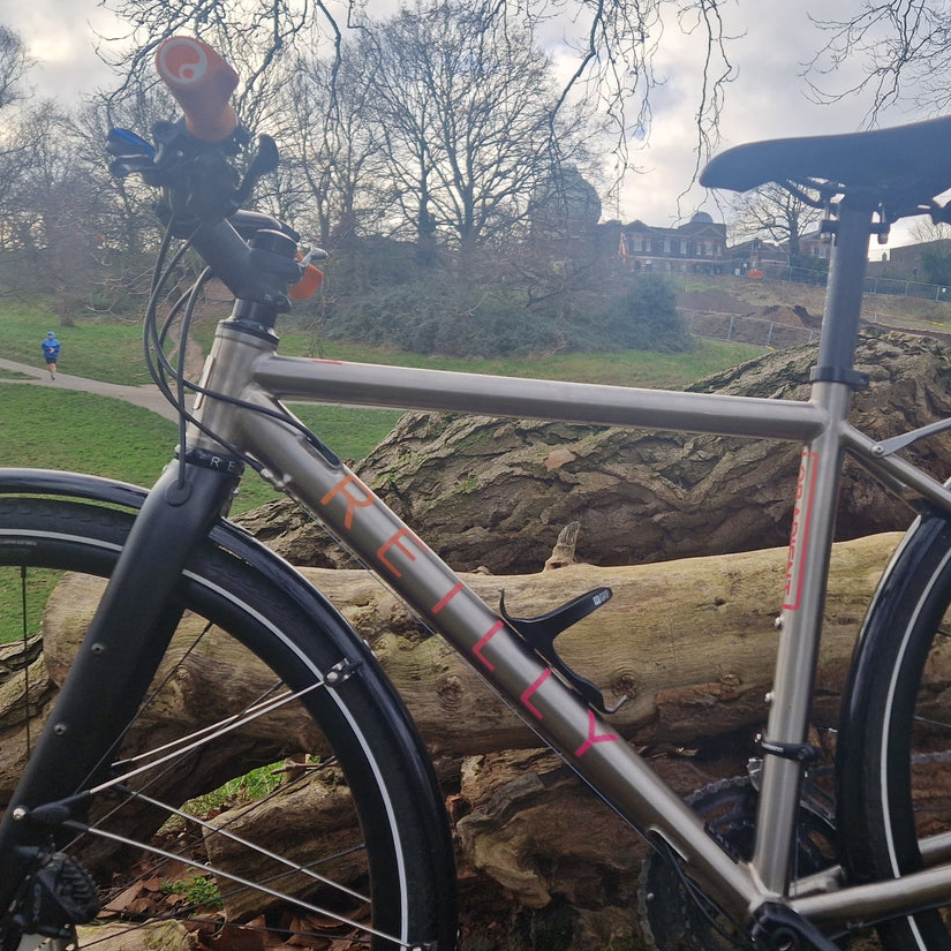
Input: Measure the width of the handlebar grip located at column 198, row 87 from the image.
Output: Roughly 4.6 cm.
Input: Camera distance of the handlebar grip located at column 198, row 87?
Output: It's 60.8 cm away.
